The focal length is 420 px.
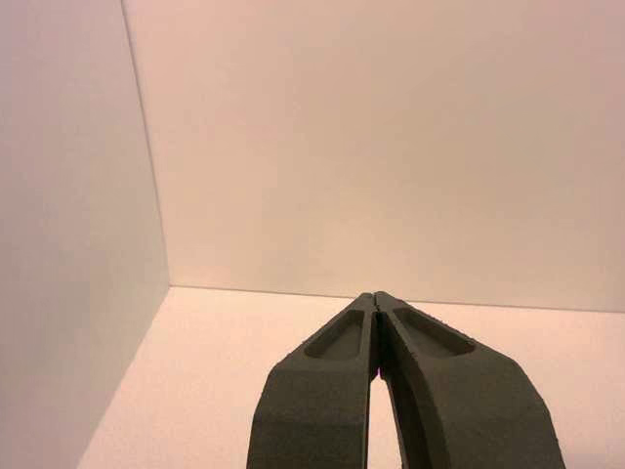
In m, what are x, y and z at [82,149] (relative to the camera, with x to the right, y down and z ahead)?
(-0.229, -0.086, 0.441)

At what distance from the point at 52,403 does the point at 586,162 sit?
64.5 centimetres

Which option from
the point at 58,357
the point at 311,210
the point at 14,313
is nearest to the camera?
the point at 14,313

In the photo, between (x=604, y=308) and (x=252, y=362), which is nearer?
(x=252, y=362)

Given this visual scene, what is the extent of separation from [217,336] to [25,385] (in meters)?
0.22

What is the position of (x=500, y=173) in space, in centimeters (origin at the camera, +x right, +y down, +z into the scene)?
(23.4, -7.6, 50.8)

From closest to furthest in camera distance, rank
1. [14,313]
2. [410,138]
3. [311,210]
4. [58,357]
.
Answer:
[14,313]
[58,357]
[410,138]
[311,210]

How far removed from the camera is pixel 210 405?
49.5cm

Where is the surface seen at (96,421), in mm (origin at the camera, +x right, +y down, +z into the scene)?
(-248, 217, 505)

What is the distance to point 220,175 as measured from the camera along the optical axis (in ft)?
1.84

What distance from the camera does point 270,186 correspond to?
1.835 ft

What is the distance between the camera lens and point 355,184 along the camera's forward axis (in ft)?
1.78

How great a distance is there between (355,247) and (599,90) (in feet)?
1.14

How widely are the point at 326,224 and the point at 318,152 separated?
0.10 metres

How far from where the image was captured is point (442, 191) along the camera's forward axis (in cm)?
53.1

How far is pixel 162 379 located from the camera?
0.52 meters

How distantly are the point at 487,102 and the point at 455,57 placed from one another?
0.209ft

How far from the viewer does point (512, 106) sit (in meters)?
0.47

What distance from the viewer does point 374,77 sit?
1.541ft

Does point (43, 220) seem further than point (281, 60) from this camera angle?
No

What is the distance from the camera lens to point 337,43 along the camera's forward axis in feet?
1.50

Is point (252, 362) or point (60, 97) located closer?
point (60, 97)

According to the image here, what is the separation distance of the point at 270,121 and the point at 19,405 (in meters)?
0.38
